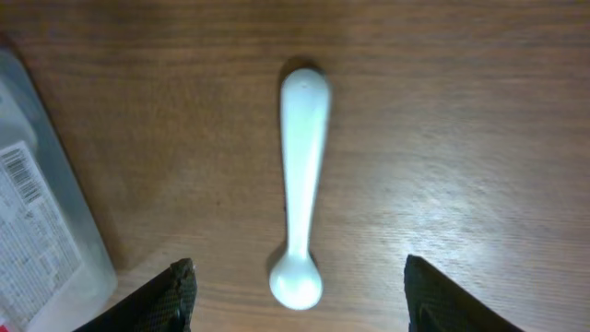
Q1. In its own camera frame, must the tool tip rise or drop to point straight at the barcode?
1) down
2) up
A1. 2)

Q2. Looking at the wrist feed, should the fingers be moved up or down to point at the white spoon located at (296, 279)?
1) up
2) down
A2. 2)

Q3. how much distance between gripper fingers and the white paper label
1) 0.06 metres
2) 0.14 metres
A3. 2)

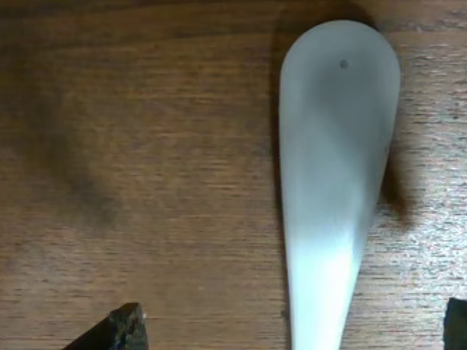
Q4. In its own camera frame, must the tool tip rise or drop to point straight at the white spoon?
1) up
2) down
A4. 1)

